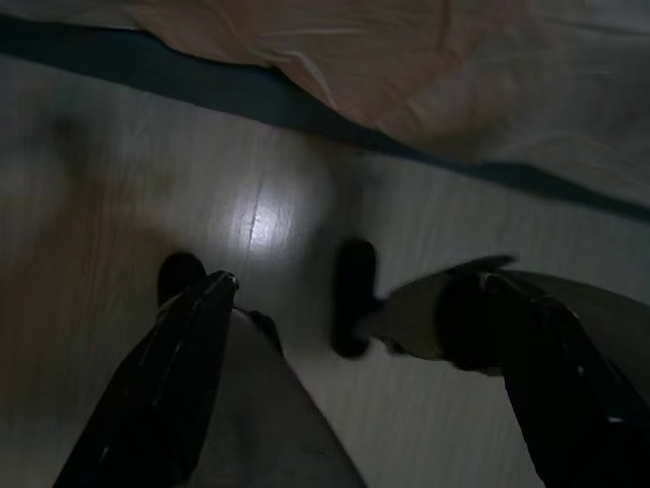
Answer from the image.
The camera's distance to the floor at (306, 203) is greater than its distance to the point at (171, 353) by 552 mm.
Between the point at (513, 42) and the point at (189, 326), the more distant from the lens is the point at (513, 42).
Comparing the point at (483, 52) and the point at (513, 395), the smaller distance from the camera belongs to the point at (513, 395).
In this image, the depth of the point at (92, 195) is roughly 538 mm.
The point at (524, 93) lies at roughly 262 mm from the camera.
